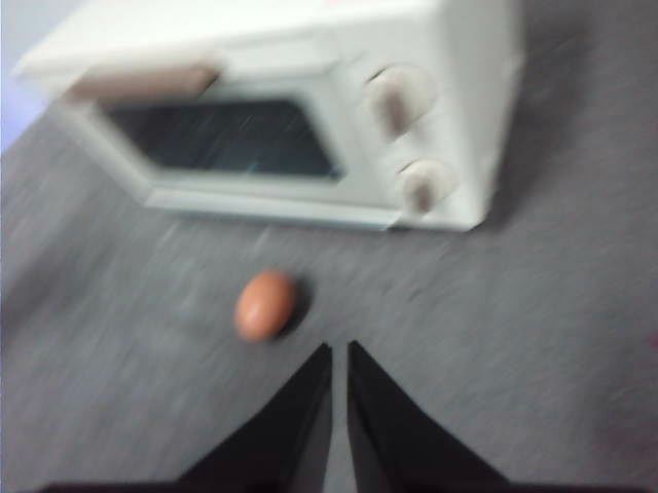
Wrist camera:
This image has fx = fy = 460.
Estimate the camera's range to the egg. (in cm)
35.9
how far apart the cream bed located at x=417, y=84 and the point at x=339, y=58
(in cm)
Not found
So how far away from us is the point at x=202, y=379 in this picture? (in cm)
38.1
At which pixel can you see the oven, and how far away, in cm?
x=307, y=112, 31.4 cm
